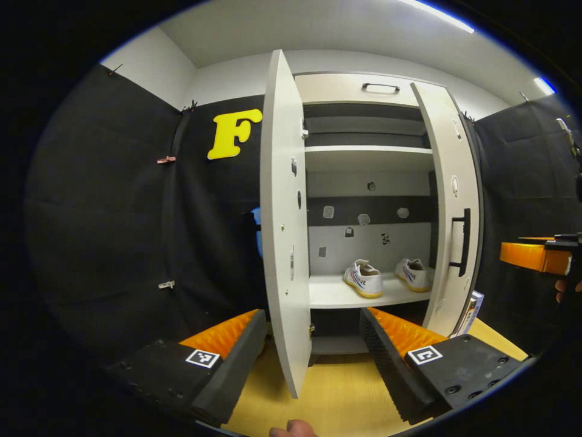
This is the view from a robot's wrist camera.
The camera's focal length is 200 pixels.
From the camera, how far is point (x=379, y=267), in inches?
27 in.
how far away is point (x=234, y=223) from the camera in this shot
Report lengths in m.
0.91 m.
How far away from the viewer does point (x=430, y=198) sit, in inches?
25 in.
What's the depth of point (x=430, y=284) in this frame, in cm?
41 cm.
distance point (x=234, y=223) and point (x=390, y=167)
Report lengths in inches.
29 in.
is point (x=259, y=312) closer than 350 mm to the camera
Yes.
